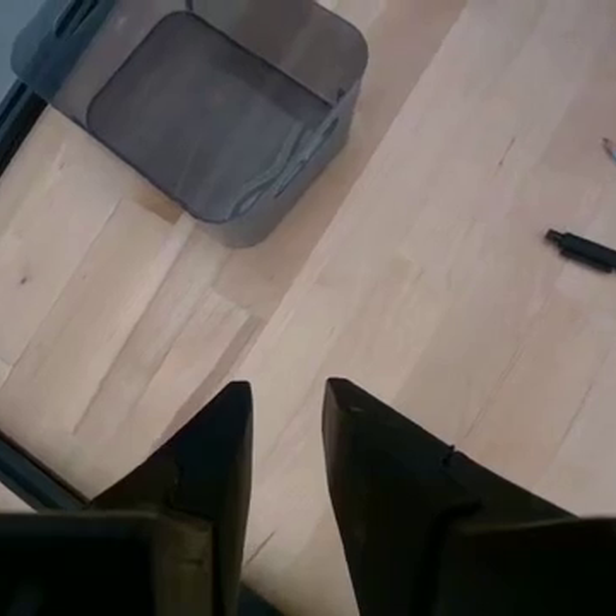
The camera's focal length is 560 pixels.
Prompt: How far is the black pen at 580,248 displaced sideways from the gripper fingers?
a. 19.7 centimeters to the left
b. 19.7 centimeters to the right
Response: b. 19.7 centimeters to the right

Prompt: How far forward of the tool tip is the black pen at 580,248, along the tool axis?
a. 22.7 centimeters
b. 167.8 centimeters
c. 44.2 centimeters
d. 86.1 centimeters
Response: a. 22.7 centimeters

Prompt: Tell me the distance from the camera to the grey bin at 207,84.
a. 12.3 centimeters
b. 6.8 centimeters
c. 40.3 centimeters
d. 22.3 centimeters
Response: c. 40.3 centimeters

Prompt: how far left-right is the grey bin relative to the hand
a. 3.0 centimeters to the left
b. 3.0 centimeters to the right
Response: a. 3.0 centimeters to the left

